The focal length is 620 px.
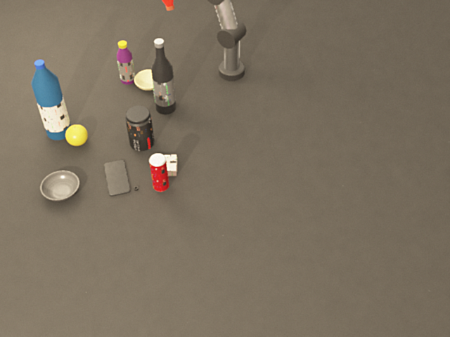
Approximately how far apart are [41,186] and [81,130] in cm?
24.7

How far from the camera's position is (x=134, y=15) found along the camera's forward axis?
2.697m

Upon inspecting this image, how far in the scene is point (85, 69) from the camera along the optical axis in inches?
96.66

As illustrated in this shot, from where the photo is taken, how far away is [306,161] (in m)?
2.122

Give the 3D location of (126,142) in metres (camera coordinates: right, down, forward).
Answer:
(-0.347, -0.090, 2.189)

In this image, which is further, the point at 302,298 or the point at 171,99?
the point at 171,99

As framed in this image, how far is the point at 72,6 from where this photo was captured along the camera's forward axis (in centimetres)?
274.3

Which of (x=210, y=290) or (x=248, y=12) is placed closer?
(x=210, y=290)

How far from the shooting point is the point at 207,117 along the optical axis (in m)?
2.270

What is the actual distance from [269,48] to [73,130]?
2.899ft

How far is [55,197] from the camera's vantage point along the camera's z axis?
6.634ft

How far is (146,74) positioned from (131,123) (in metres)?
0.404

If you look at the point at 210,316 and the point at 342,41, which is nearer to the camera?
the point at 210,316

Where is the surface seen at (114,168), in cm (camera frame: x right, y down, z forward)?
(-37.0, -0.1, 209.9)

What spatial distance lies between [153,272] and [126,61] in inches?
33.95

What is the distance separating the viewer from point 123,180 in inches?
81.26

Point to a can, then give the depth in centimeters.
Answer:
(159, 172), 196.3 centimeters

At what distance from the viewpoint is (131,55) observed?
231.6 cm
